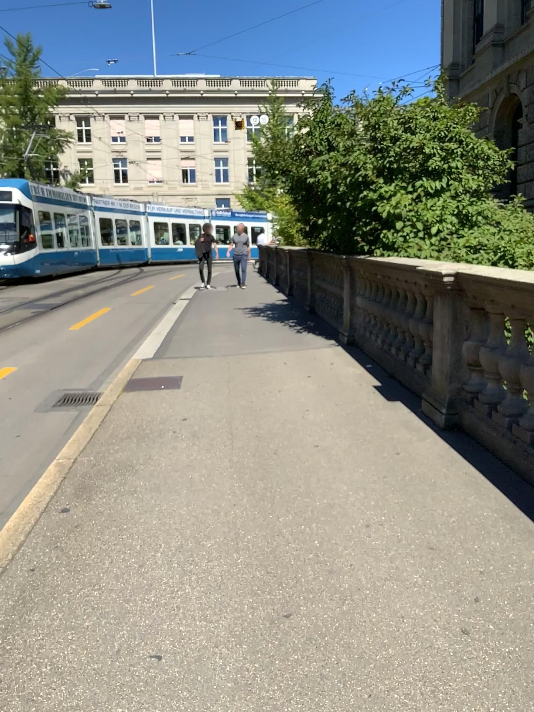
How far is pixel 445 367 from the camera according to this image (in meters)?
4.08

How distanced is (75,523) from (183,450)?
1.03m

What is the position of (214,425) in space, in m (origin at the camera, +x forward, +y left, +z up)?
(4.25, 0.39, -0.51)

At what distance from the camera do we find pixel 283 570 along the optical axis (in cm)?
243

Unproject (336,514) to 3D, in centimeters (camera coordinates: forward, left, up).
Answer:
(287, -33, -77)

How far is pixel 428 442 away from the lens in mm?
3744

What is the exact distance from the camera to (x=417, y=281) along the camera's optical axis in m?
4.52

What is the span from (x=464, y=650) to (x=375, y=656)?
0.29 m

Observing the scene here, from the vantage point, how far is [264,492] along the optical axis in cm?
317

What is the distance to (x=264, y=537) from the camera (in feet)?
8.87

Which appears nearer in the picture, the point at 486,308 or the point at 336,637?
the point at 336,637

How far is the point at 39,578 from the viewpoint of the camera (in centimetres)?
244

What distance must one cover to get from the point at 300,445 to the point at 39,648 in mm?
2068

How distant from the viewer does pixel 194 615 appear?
2.17 m

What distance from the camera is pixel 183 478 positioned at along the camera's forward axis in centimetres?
339

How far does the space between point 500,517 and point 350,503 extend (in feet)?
2.30

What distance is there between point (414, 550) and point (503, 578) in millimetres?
365

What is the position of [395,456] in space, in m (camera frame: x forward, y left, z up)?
(3.53, -0.75, -0.61)

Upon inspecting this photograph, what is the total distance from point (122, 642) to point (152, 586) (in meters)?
0.32
